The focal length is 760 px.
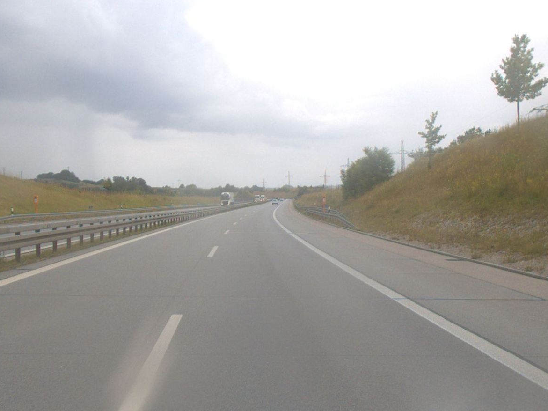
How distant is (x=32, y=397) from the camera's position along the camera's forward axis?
19.2ft

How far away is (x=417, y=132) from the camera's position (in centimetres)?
6468

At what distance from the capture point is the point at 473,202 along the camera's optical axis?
112ft

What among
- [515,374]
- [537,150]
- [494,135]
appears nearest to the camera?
[515,374]

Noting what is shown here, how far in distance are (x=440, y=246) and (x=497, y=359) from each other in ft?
64.1

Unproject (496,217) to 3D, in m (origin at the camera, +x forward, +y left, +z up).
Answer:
(28.55, -8.39, -0.44)

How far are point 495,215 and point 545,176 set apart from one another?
2.31 metres

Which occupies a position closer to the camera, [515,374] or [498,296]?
[515,374]

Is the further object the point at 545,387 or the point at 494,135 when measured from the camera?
the point at 494,135

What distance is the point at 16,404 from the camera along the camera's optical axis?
5760 mm

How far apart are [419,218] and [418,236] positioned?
22.8ft

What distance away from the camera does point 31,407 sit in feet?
18.3

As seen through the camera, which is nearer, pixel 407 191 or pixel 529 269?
pixel 529 269

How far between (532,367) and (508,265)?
1227 cm

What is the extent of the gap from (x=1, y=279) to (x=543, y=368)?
35.6ft

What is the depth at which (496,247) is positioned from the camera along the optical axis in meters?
23.3

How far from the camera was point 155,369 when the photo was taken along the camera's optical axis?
6.98m

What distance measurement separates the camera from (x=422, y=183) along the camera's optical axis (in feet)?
187

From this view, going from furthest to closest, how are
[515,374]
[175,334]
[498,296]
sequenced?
[498,296]
[175,334]
[515,374]

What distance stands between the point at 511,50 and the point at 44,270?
41.5 metres

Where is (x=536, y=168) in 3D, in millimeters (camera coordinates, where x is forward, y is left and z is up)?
(31605, -10919, 1453)

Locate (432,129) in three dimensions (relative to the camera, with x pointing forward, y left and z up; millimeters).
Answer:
(64016, -13360, 6082)

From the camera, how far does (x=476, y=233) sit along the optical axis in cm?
2765
